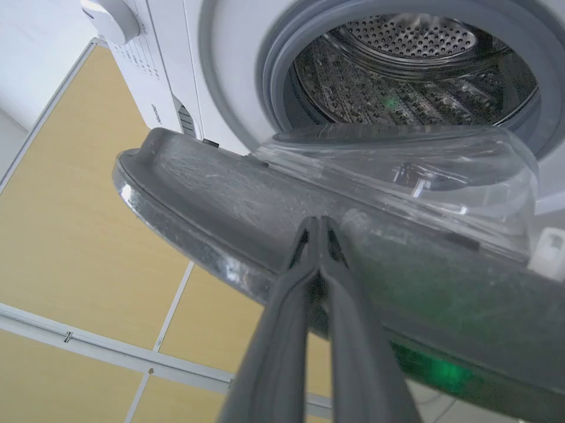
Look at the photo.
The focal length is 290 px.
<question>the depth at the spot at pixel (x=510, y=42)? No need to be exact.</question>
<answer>Around 20 centimetres</answer>
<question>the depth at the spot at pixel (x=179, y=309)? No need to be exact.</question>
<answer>Around 107 centimetres</answer>
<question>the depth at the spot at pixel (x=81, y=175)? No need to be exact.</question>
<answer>Around 110 centimetres</answer>
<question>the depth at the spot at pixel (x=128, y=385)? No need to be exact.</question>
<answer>Around 99 centimetres</answer>
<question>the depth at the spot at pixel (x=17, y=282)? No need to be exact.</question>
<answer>Around 101 centimetres</answer>
